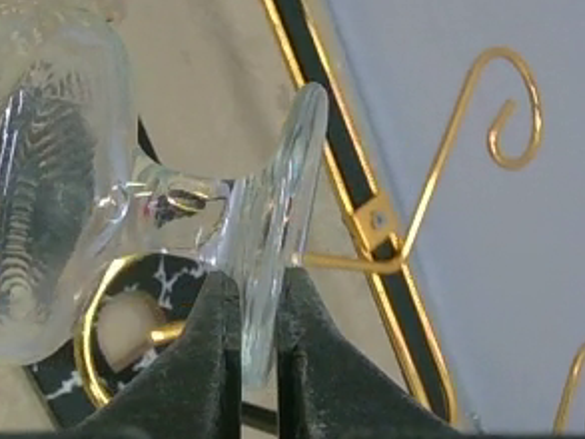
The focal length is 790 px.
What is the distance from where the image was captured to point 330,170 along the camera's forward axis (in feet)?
0.937

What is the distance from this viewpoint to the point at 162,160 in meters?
0.556

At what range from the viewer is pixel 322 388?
8.8 centimetres

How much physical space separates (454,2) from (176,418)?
0.565m

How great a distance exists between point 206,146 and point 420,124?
0.198m

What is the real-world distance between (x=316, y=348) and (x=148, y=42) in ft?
1.580

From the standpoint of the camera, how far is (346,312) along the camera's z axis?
2.201ft

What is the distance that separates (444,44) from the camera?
619mm

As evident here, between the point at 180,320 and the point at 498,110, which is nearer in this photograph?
the point at 180,320

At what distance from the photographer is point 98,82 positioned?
0.136 metres

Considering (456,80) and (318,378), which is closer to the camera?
(318,378)

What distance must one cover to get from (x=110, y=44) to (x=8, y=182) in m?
0.036

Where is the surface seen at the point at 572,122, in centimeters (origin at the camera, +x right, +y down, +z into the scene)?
(20.4, -7.1, 57.6)

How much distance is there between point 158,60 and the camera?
0.554 metres

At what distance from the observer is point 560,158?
596 mm

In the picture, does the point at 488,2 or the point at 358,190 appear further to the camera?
the point at 488,2

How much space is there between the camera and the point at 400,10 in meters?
0.631

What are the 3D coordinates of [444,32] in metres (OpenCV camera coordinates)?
(0.119, -0.147, 0.614)

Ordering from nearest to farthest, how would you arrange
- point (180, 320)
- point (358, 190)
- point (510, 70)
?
point (358, 190), point (180, 320), point (510, 70)

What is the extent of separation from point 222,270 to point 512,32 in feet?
1.618

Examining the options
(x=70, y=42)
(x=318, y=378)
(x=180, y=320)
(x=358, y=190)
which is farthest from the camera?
(x=180, y=320)

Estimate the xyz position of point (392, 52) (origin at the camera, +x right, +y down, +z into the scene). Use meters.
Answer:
(0.083, -0.140, 0.657)

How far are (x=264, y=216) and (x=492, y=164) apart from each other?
0.534 m
